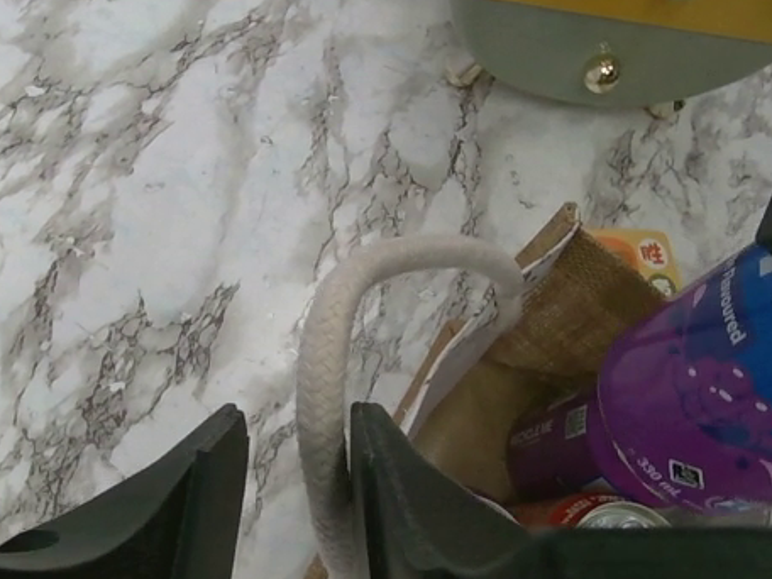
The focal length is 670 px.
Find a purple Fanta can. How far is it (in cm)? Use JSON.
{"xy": [732, 398], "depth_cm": 15.2}
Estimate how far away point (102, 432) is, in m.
0.362
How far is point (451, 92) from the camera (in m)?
0.466
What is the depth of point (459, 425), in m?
0.389
